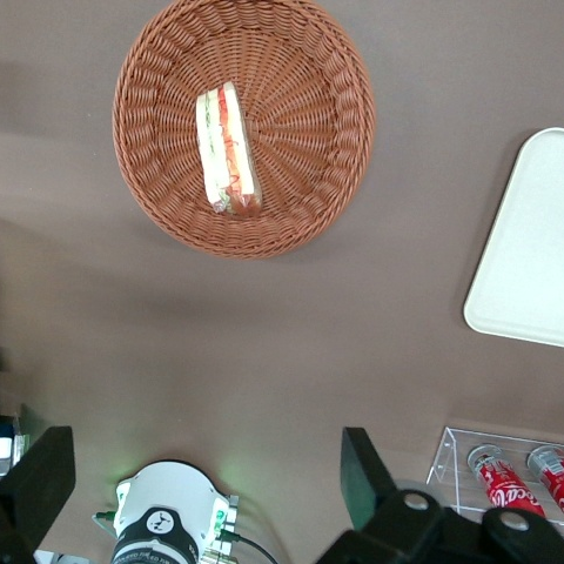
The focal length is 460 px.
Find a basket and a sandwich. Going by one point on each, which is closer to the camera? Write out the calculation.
Basket: pixel (319, 106), depth ~ 53.1 cm
Sandwich: pixel (228, 146), depth ~ 47.0 cm
Comparison: 47.0 < 53.1
Answer: sandwich
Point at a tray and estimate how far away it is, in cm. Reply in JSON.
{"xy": [559, 247], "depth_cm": 57.4}
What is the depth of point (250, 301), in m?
0.63
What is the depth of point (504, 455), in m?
0.68
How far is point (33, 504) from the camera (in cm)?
12.0
